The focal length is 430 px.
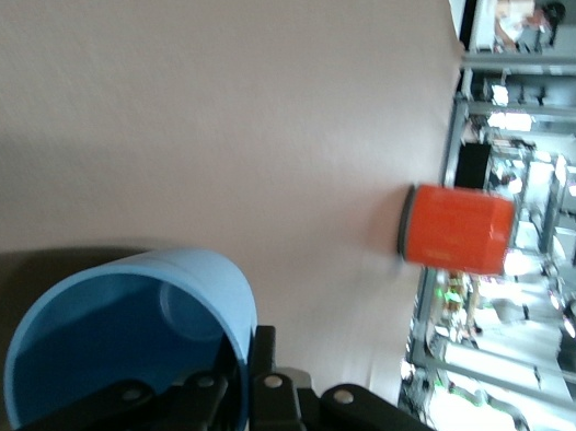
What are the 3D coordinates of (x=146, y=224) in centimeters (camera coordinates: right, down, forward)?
(-7.4, 0.5, 21.8)

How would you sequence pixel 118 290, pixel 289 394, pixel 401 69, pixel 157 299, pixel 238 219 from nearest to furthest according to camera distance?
pixel 289 394, pixel 118 290, pixel 157 299, pixel 238 219, pixel 401 69

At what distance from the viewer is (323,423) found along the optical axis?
0.364ft

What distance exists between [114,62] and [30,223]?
0.077 meters

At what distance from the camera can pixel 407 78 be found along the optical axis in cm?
71.2

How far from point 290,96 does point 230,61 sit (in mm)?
89

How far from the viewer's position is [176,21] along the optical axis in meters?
0.212

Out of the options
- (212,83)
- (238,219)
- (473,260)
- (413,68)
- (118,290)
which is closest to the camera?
(118,290)

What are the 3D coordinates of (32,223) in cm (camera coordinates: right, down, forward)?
(-10.0, 0.3, 16.2)

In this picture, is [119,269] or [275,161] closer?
[119,269]

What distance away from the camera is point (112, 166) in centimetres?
19.2

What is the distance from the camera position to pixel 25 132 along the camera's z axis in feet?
0.502

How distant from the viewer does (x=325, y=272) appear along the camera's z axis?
0.498 metres

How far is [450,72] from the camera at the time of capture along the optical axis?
117.8cm

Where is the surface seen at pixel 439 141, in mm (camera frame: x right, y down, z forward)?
(432, -211, 1216)

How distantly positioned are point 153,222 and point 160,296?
0.128 ft

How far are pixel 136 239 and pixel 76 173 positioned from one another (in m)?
0.050

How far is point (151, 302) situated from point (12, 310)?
2.48 inches

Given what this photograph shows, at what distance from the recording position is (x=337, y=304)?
1.868ft

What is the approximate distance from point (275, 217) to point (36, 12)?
0.233 m

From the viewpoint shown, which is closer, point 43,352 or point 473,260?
point 43,352

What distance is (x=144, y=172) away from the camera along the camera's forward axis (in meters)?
0.211

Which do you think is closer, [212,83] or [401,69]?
[212,83]
